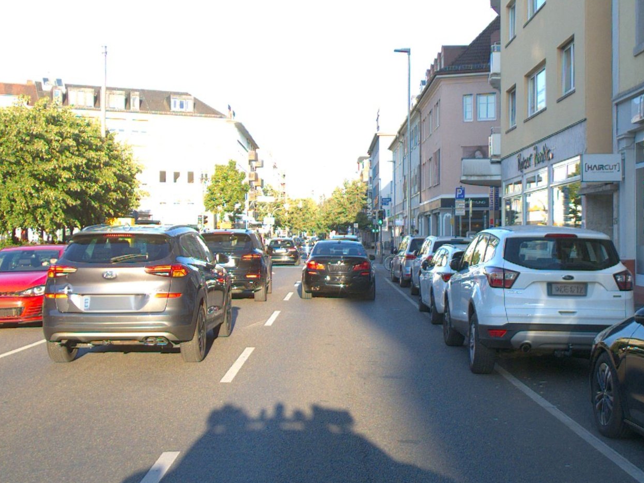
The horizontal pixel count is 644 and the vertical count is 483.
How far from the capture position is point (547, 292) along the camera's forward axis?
8845mm

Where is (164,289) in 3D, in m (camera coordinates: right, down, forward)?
(-1.82, 0.53, 9.74)

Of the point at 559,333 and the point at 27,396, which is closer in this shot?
the point at 27,396

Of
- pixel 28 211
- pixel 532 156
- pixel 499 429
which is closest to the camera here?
pixel 499 429

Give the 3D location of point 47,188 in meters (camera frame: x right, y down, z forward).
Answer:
(-11.80, -2.17, 36.47)

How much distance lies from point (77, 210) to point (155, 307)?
103ft

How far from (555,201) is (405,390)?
1809 centimetres

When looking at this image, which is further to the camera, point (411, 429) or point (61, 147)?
point (61, 147)

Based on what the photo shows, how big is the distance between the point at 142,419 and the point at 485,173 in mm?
27677

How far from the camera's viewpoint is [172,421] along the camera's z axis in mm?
7075

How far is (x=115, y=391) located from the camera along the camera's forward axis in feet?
27.7

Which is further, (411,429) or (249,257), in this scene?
(249,257)

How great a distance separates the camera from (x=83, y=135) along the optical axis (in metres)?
39.7

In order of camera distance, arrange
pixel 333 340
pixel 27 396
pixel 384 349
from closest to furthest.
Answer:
pixel 27 396 → pixel 384 349 → pixel 333 340

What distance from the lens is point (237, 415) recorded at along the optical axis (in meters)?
7.32

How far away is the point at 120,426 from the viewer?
6904mm

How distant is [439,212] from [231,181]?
21.7 metres

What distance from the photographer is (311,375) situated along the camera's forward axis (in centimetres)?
945

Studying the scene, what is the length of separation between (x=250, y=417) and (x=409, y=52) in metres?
27.6

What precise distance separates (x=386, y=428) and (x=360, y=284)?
13.5 meters

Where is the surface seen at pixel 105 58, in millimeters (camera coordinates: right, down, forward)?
(-11281, -9076, 44020)

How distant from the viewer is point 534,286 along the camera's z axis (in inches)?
356

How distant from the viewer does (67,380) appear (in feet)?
30.1
